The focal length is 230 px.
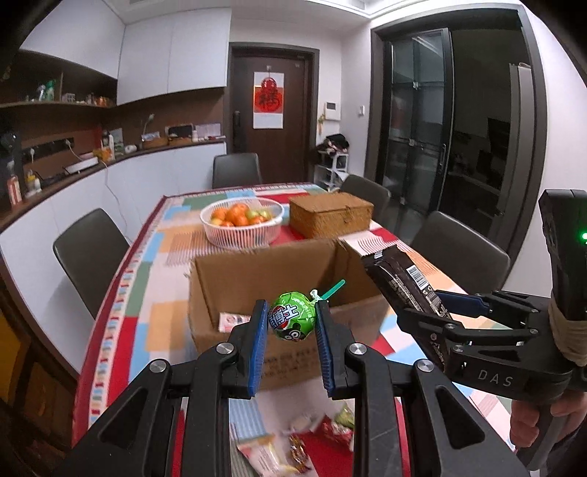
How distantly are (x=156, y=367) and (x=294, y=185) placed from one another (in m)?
1.260

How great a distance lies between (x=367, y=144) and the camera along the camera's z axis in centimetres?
188.2

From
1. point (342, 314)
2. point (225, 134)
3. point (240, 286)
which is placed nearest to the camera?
point (342, 314)

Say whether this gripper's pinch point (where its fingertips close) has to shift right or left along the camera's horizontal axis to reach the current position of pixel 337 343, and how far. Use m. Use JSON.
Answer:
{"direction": "right", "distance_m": 0.018}

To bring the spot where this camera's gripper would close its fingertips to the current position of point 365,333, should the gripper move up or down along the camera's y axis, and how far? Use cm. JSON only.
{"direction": "down", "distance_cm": 7.3}

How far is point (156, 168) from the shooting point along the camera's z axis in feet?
5.411

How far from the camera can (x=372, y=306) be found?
0.237 m

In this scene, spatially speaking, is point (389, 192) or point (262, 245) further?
point (389, 192)

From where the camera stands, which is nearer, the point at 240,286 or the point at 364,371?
the point at 364,371

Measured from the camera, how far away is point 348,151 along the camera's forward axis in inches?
86.36

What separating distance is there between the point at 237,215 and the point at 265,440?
1.944 ft

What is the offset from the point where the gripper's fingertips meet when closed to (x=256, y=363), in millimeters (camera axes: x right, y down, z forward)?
(-13, 7, -56)

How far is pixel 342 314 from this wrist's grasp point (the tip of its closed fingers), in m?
0.114

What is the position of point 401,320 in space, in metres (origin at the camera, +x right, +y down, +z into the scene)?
(0.085, 0.054, 0.153)

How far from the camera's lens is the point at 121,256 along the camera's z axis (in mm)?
764

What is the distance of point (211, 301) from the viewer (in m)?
0.343

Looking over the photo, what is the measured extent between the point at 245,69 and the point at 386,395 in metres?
2.686

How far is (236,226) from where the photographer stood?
1.982 feet

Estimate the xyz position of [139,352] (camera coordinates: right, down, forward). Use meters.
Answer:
(-0.268, 0.181, 0.302)

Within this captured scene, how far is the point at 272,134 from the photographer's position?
228.7cm

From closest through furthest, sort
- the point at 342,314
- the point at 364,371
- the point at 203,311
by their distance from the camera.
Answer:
the point at 364,371
the point at 342,314
the point at 203,311

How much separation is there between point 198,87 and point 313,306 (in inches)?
81.05

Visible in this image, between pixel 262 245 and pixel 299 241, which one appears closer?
pixel 299 241

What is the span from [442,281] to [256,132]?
233.4cm

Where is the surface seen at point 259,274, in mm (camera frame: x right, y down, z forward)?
(-48, 39, 345)

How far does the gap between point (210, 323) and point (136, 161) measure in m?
1.945

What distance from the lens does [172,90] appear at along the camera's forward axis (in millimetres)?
1348
